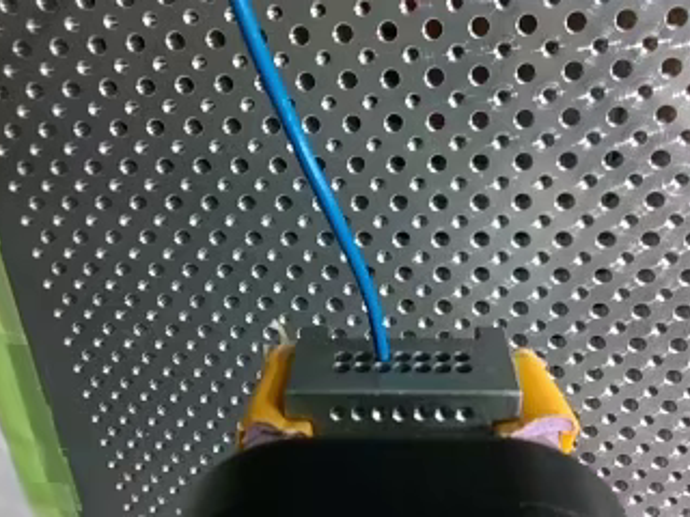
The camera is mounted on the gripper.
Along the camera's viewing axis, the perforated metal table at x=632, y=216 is 30.5 centimeters out.
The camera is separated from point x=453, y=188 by 31.4 centimeters.
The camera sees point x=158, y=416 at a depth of 42.5 centimeters.
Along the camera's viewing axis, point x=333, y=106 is 31.4 centimeters out.
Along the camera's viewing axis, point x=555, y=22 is 27.2 centimeters out.
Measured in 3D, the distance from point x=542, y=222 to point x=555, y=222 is 0.6 centimeters.
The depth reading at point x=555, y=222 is 31.0 centimeters.
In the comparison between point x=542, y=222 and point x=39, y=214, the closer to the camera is point x=542, y=222.
